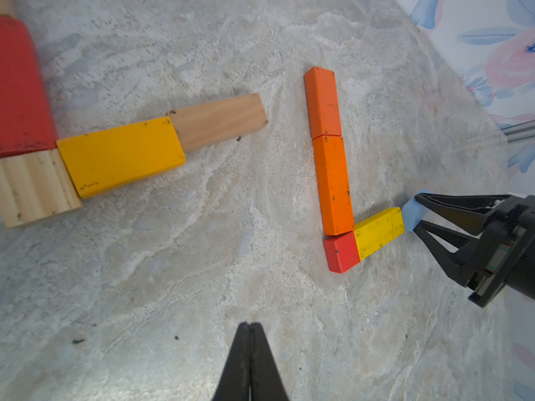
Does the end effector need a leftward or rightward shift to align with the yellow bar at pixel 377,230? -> right
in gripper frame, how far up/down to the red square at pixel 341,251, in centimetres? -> The TCP, moving up or down in the tool frame to center on the red square at pixel 341,251, needs to go 5cm down.
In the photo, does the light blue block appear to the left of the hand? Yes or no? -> No.
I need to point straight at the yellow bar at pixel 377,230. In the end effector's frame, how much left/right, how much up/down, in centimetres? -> The gripper should go 14cm to the right and 4cm down.
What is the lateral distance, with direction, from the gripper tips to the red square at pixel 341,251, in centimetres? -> Approximately 9cm to the right.
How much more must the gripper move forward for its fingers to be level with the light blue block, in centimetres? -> About 18cm along the axis.
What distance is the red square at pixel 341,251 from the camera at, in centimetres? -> I'd say 21cm.
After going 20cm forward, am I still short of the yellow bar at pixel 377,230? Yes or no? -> No.
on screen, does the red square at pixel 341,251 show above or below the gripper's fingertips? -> In the camera image, the red square at pixel 341,251 is above the gripper's fingertips.
